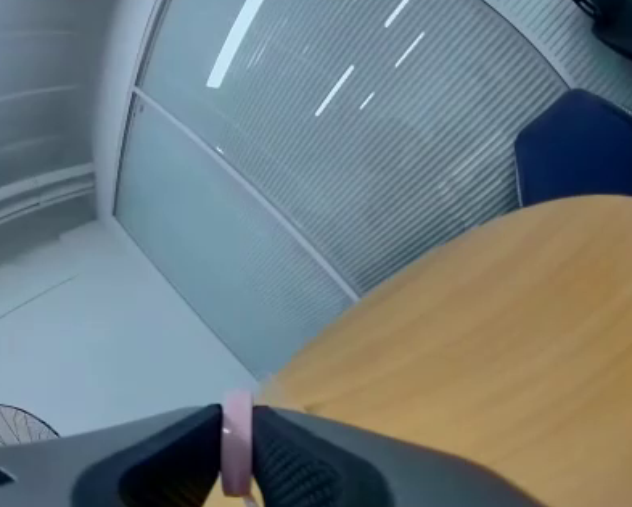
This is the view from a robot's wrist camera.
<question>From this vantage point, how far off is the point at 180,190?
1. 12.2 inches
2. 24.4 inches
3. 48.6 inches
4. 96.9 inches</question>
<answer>3. 48.6 inches</answer>
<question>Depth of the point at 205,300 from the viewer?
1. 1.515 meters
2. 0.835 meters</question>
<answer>1. 1.515 meters</answer>
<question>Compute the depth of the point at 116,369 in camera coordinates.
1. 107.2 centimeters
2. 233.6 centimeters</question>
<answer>1. 107.2 centimeters</answer>
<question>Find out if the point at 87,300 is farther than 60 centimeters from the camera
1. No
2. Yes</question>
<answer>2. Yes</answer>
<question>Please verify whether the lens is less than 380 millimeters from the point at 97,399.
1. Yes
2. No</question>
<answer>2. No</answer>
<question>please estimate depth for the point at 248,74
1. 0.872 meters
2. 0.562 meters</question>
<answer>1. 0.872 meters</answer>
